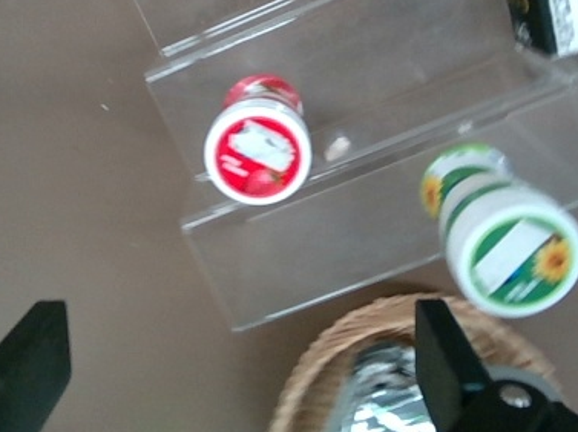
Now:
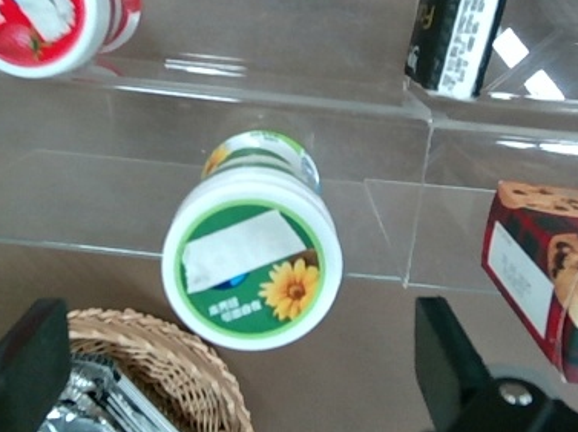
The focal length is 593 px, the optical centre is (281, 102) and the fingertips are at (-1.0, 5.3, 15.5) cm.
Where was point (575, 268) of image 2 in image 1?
out of view
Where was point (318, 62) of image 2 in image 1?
[444, 64]
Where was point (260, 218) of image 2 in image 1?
[514, 229]
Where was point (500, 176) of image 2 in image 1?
out of view
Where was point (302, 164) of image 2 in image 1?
[494, 160]
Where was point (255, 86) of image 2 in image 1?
[422, 117]
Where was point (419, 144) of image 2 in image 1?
[567, 100]
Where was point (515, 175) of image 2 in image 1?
out of view
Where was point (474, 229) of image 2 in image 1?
out of view
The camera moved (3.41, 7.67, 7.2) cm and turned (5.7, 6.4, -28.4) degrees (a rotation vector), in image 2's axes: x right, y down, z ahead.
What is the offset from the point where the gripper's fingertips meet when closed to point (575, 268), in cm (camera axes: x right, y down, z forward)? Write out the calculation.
Same point in image 1: out of view, so can't triangulate
Estimated depth ≈ 18.6 cm
Right of the camera = (x − centre x) × depth ÷ focal length = (575 − 281) × 18.6 ÷ 593 = 9.2 cm
Down from the camera = (y − centre y) × depth ÷ focal length = (268 − 102) × 18.6 ÷ 593 = 5.2 cm
Offset = (right, down, depth) − fingertips = (9.2, 5.2, 18.6) − (-1.0, 5.3, 15.5) = (10.2, -0.1, 3.1) cm
Between the fingers? no
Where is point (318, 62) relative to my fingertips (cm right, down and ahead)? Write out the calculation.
Same point in image 1: (444, 64)
Lens distortion: small
With the camera's turn undone = (444, 64) rotated by (-5.7, -6.4, 28.4) degrees = (362, 186)
Disparity in y = 186 − 62 = 124 px
Pixels from centre = 186 − 102 = 84 px
Depth = (focal length × move down − pixels from centre × move ahead) ÷ disparity = (593 × 7.67 − 84 × 7.2) ÷ 124 = (4548.31 − 604.8) ÷ 124 = 3943.51 ÷ 124 = 31.8 cm
Right of the camera = (x − centre x) × depth ÷ focal length = (318 − 281) × 31.8 ÷ 593 = 2.0 cm
Down from the camera = (y − centre y) × depth ÷ focal length = (62 − 102) × 31.8 ÷ 593 = -2.1 cm
Offset = (right, down, depth) − fingertips = (2.0, -2.1, 31.8) − (-1.0, 5.3, 15.5) = (3.0, -7.4, 16.3) cm
Between the fingers? no
